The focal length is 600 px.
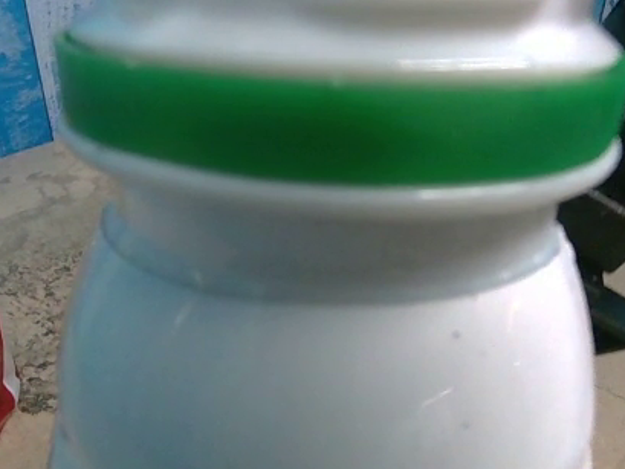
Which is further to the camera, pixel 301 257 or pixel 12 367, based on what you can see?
pixel 12 367

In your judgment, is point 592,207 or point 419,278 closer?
point 419,278

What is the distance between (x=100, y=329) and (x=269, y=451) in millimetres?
24

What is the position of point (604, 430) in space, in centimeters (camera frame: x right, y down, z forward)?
(13.7, 9.2, 27.3)

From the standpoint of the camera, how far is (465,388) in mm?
57

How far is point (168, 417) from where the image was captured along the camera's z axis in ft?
0.18

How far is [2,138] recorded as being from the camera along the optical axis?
23.72 inches

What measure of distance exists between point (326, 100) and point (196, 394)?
1.19 inches

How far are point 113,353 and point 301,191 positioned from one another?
0.03 m

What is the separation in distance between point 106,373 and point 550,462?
4.6cm

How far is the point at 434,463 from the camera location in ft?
0.17

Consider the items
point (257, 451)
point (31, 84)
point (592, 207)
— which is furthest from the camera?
point (31, 84)

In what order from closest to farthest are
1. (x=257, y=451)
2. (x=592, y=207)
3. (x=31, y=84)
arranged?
1. (x=257, y=451)
2. (x=592, y=207)
3. (x=31, y=84)

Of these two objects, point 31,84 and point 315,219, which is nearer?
point 315,219

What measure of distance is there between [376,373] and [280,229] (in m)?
0.02

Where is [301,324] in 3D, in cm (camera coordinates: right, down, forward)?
(-0.1, 0.9, 5.6)

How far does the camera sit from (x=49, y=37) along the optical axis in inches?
24.88

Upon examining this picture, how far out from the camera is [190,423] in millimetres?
54

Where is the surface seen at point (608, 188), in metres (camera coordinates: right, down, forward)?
(0.094, -0.014, 0.191)

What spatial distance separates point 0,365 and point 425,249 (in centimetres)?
25.3

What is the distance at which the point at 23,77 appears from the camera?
61.3 centimetres

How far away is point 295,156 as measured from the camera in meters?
0.06

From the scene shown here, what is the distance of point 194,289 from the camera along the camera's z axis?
0.06 meters
